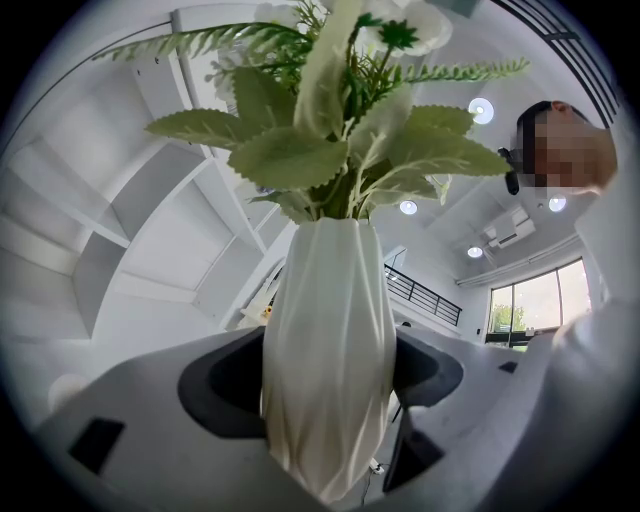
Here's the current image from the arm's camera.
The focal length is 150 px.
1. Please give distance of the surface at x=199, y=164 from the ribbed white vase at x=327, y=350. Reply in plain English.
The distance is about 404 mm.
2. Kindly provide the distance between the surface at x=351, y=370 and the surface at x=184, y=273. Reply in plain English.
They're about 925 mm apart.
3. From the camera, how far is the ribbed white vase at x=327, y=350? Reply in plain English.
It's roughly 70 mm from the lens.
4. Quick one: depth of the surface at x=315, y=344? Reply in plain English.
The depth is 71 mm.
5. Nearer to camera: the surface at x=371, y=330, or the surface at x=184, y=273? Reply in plain English.
Pretty sure it's the surface at x=371, y=330.
6. For this image, determine the depth of the surface at x=351, y=370. Reply in plain English.
Roughly 66 mm from the viewpoint.
7. Looking at this photo, is the surface at x=199, y=164 or the surface at x=294, y=324 farther from where the picture was taken? Reply in plain English.
The surface at x=199, y=164 lies farther out.
